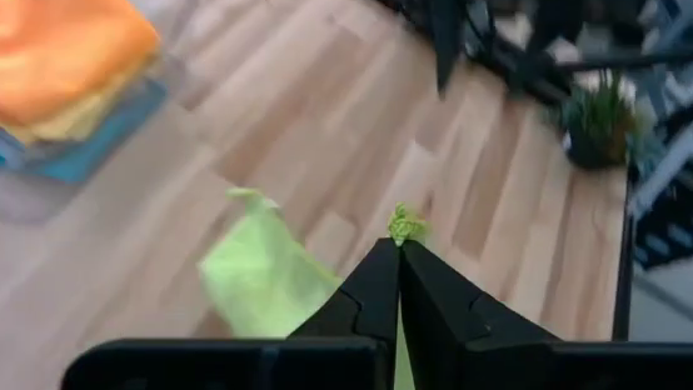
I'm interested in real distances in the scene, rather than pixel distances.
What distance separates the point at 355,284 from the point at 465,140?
1.595 ft

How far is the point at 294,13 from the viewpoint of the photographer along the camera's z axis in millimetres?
548

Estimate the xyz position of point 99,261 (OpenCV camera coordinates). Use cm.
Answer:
(-21.0, 5.7, 35.5)

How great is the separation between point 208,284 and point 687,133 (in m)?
0.62

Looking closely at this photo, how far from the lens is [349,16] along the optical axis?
0.57m

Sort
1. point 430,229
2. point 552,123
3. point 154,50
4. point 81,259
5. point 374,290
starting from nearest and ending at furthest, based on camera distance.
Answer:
point 374,290 < point 81,259 < point 154,50 < point 430,229 < point 552,123

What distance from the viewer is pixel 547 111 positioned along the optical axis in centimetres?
59.5

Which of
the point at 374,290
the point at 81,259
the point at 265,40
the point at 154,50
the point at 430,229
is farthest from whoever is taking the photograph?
the point at 265,40

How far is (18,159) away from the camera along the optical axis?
35.4 cm

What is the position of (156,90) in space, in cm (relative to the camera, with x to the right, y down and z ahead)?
(-20.1, -11.1, 43.8)

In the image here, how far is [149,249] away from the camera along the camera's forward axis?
1.212ft

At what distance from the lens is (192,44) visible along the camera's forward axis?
479mm

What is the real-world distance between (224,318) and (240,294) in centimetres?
2.4

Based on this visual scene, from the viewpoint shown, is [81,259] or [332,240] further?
[332,240]

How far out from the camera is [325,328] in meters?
0.06

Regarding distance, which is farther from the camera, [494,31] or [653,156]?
[494,31]

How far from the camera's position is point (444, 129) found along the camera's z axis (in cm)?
52.7

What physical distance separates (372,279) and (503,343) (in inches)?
1.14

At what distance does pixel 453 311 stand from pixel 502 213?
18.12 inches

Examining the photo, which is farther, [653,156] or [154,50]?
[653,156]

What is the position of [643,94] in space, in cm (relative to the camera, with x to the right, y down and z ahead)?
(38.2, -12.9, 49.5)

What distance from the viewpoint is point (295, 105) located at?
1.580ft

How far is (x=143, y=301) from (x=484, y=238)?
356 mm
